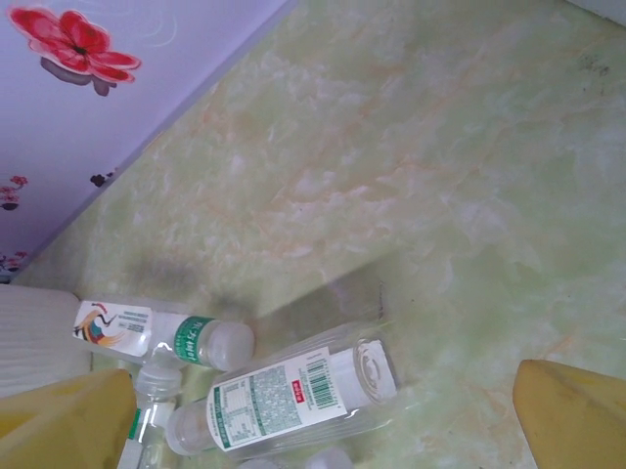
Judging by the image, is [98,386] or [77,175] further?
[77,175]

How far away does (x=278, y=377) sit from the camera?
23.2cm

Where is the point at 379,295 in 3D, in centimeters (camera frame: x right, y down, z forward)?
(4.5, 4.3, 27.4)

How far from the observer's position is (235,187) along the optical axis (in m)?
0.384

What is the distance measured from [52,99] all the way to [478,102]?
0.467 metres

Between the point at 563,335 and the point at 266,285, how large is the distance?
8.78 inches

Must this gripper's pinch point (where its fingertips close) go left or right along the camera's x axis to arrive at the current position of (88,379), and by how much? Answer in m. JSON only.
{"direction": "left", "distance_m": 0.052}

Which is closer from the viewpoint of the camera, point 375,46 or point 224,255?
point 375,46

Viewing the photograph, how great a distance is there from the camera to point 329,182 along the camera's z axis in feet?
1.040

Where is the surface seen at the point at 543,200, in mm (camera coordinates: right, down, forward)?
(134, -20, 223)

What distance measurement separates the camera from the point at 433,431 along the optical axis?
0.237 metres

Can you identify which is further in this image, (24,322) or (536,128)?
(24,322)

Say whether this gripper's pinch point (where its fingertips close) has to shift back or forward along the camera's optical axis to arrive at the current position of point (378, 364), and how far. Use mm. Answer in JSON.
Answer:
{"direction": "forward", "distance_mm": 143}

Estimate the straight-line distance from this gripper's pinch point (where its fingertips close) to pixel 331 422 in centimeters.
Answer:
13.5

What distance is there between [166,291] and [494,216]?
343 mm

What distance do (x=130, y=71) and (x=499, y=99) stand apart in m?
0.399

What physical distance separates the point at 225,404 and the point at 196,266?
0.581 ft

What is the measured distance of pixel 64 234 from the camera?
0.614 m

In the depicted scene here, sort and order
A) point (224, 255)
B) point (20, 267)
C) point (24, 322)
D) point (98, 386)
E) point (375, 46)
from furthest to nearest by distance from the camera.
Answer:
1. point (20, 267)
2. point (24, 322)
3. point (224, 255)
4. point (375, 46)
5. point (98, 386)

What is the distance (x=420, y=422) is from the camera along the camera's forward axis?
0.795 ft

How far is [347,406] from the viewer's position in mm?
205

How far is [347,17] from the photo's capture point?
335 mm

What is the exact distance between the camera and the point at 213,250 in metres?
0.388

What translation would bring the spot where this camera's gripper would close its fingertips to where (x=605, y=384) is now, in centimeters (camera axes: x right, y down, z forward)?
(5.6, -0.7, -1.8)

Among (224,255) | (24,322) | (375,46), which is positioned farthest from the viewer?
(24,322)

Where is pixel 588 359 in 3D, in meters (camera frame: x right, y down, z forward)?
(0.143, 0.065, 0.198)

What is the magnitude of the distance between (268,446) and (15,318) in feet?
1.279
